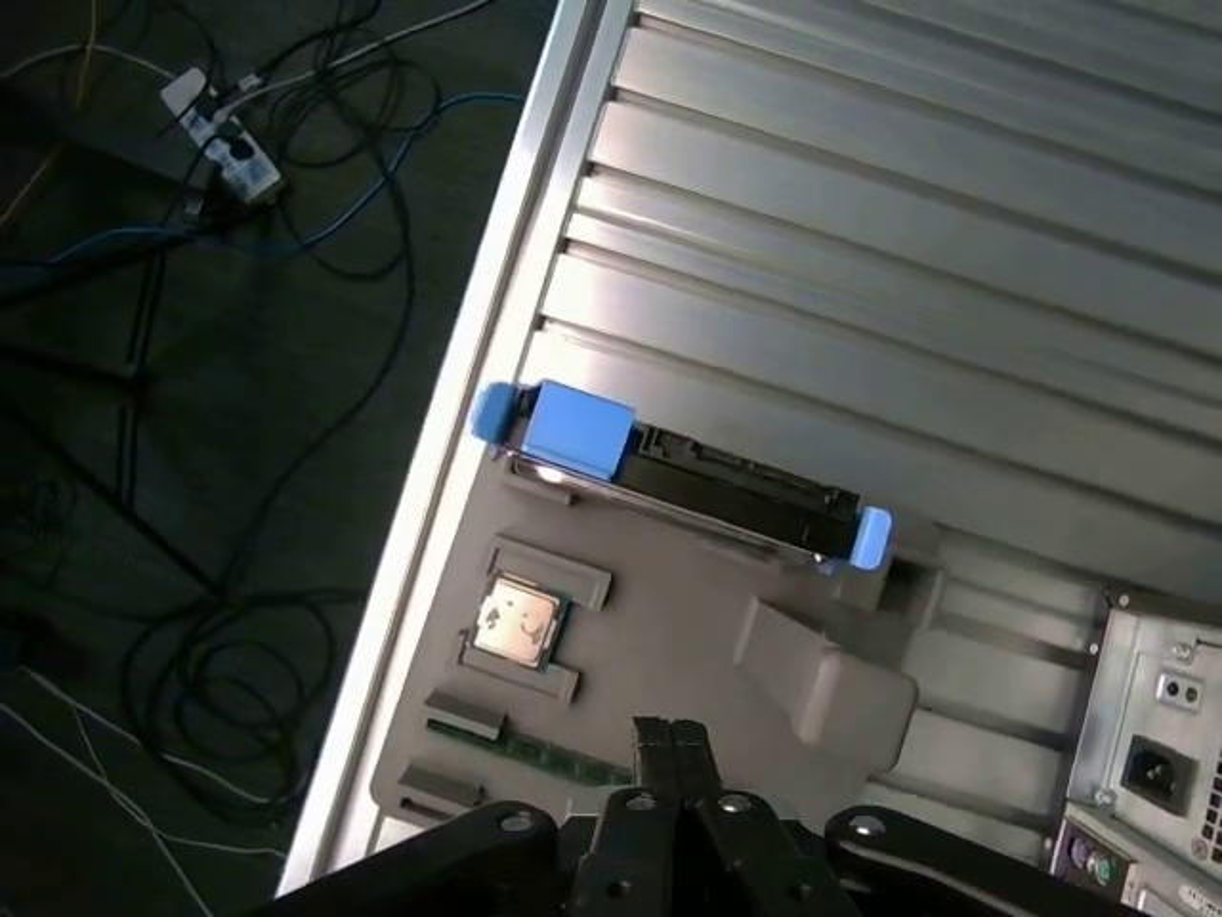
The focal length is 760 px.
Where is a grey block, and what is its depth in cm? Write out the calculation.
Pixel: (587, 583)
Edges: (490, 555), (606, 593)
Apparent size = √((606 - 490)² + (593 - 555)²) = 122 px
Physical size ≈ 5.5 cm
Depth = focal length × physical size / apparent size = 760 × 5.5 / 122 = 34.3 cm
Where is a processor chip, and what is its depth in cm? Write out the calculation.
Pixel: (520, 616)
Edges: (480, 608), (556, 634)
Apparent size = √((556 - 480)² + (634 - 608)²) = 80 px
Physical size ≈ 3.6 cm
Depth = focal length × physical size / apparent size = 760 × 3.6 / 80 = 34.2 cm
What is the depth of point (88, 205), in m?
1.16
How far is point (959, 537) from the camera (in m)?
0.36
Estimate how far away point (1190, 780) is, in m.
0.30
